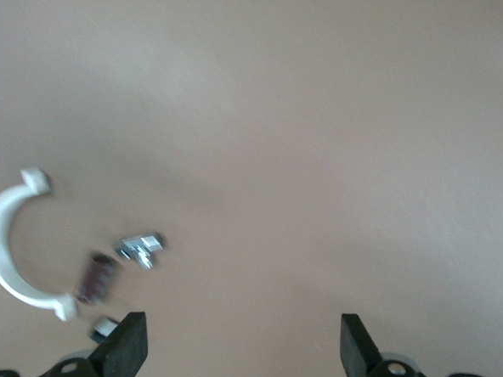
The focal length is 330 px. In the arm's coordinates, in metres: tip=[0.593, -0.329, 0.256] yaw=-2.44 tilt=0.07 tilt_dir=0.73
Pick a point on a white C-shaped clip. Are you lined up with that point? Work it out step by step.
White C-shaped clip: at (5, 204)
Spot straight below the gripper: (270, 237)
Error right in the picture ≈ -0.345 m
Error up in the picture ≈ 0.048 m
Picture right, in the arm's axes = (cos(yaw), sin(yaw)) = (cos(-2.44), sin(-2.44)) = (-0.764, -0.645)
Picture up, in the arm's axes = (-sin(yaw), cos(yaw)) = (0.645, -0.764)
Move = error right × picture right + error up × picture up = -0.345 × (-0.764, -0.645) + 0.048 × (0.645, -0.764) = (0.295, 0.186) m
New position = tip + move = (0.593, -0.329) + (0.295, 0.186) = (0.888, -0.143) m
Distance to move = √(0.295² + 0.186²) = 0.349 m
Lined up (within 0.02 m)? 0.349 ≥ 0.02, so no
